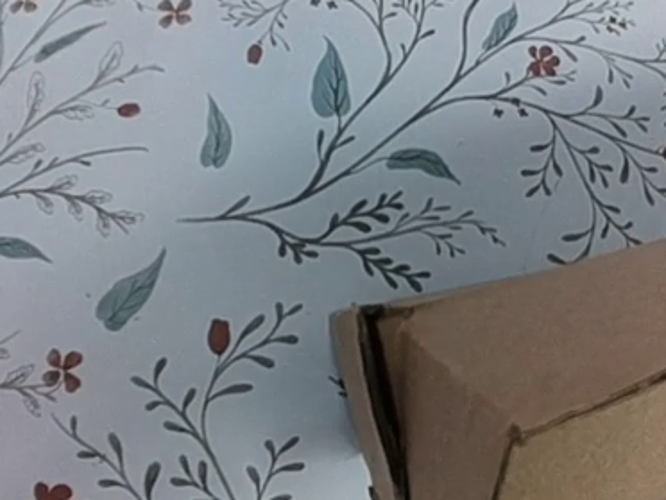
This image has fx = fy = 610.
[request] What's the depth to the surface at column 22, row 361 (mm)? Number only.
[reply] 186
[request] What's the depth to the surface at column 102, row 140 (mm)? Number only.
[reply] 203
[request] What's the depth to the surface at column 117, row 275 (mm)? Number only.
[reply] 195
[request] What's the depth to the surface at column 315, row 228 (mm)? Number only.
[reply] 206
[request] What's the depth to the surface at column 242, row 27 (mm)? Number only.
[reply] 216
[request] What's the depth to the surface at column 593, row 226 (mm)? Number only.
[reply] 219
